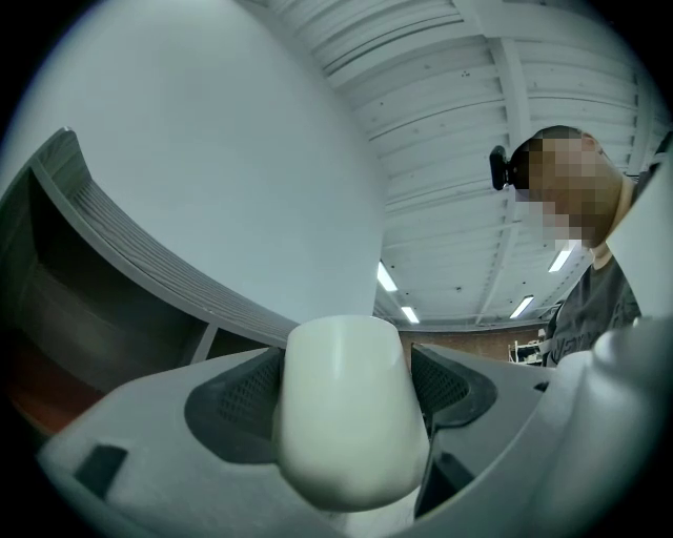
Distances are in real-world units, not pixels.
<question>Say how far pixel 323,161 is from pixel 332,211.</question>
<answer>About 22.9 cm</answer>
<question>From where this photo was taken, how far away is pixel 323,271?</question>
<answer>About 52.6 cm</answer>
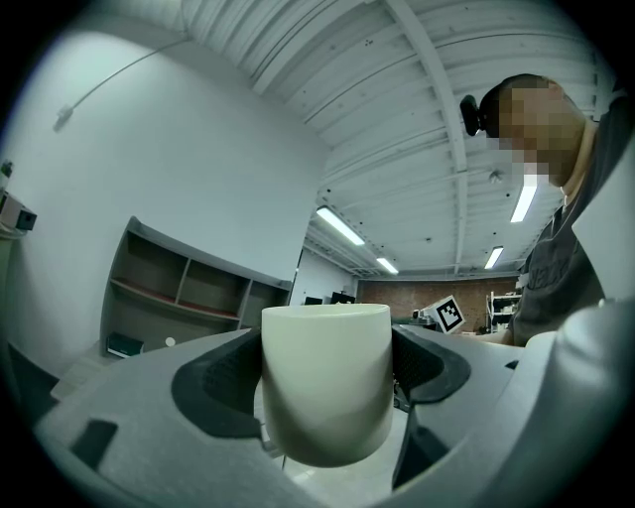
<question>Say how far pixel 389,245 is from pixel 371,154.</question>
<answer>About 249.1 cm</answer>
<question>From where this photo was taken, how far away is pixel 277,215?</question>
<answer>About 103.3 cm</answer>
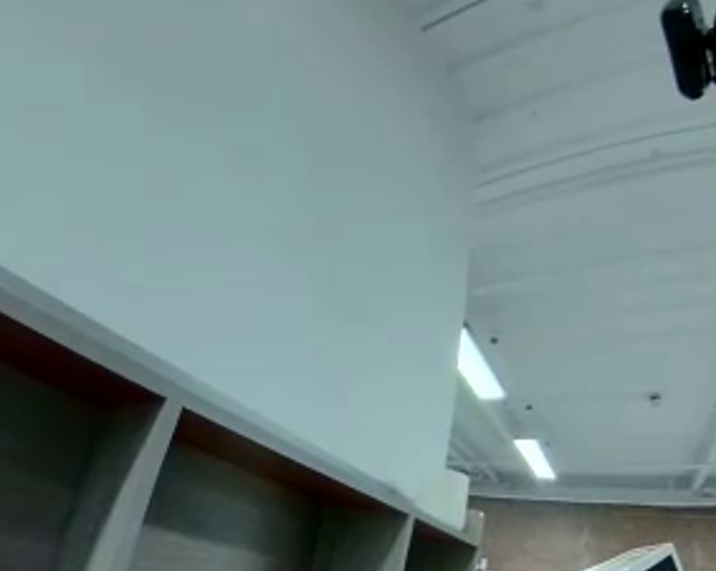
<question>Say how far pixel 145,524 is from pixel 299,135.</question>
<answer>About 59.4 cm</answer>
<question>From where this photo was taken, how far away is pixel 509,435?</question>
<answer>About 337.6 cm</answer>
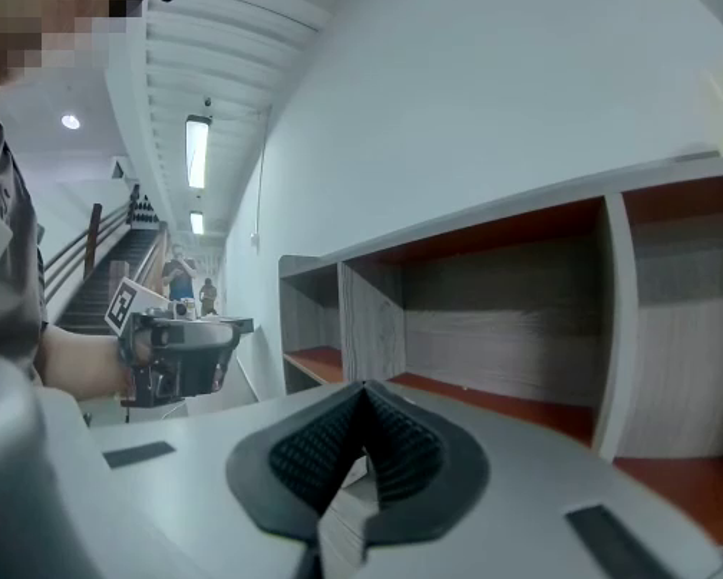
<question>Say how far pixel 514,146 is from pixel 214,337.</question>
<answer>About 43.7 cm</answer>
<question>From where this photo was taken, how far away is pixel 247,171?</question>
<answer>About 209.6 cm</answer>
